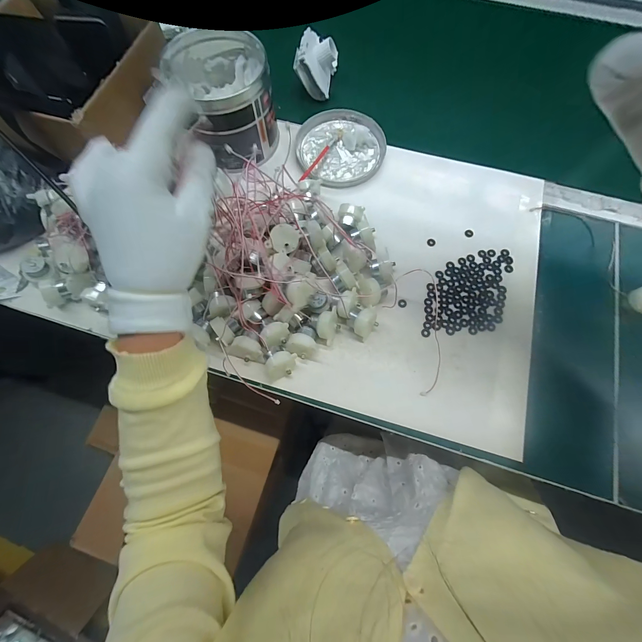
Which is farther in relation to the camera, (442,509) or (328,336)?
(328,336)

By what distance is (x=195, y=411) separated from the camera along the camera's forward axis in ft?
0.80

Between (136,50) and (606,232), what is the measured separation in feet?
2.08

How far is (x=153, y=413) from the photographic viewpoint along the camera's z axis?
209 mm

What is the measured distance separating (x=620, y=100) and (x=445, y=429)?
28.6 centimetres

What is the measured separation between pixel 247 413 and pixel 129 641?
1.207 feet

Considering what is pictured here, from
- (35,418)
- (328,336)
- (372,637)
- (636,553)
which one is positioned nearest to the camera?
(372,637)

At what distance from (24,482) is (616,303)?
186.5cm

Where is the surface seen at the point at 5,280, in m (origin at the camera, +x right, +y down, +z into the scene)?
(-0.400, -0.052, 0.364)

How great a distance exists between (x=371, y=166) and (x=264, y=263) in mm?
231

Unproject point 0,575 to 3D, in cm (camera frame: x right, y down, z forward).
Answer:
(-87.2, 69.3, 78.2)

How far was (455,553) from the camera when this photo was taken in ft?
0.66

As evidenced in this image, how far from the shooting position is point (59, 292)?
1.116ft

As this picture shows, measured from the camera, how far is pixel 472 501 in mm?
250

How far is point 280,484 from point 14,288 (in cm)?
47.8

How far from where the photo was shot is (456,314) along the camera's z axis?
350 mm

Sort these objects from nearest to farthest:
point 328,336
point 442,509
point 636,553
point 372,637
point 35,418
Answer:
point 372,637, point 442,509, point 328,336, point 636,553, point 35,418

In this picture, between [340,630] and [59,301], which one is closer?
[340,630]

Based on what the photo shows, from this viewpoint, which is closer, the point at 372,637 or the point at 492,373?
the point at 372,637

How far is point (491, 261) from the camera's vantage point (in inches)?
14.55

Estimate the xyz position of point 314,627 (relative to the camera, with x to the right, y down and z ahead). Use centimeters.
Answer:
(-0.4, 18.3, 17.1)

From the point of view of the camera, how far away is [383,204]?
390 millimetres

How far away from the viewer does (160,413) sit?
21.0cm
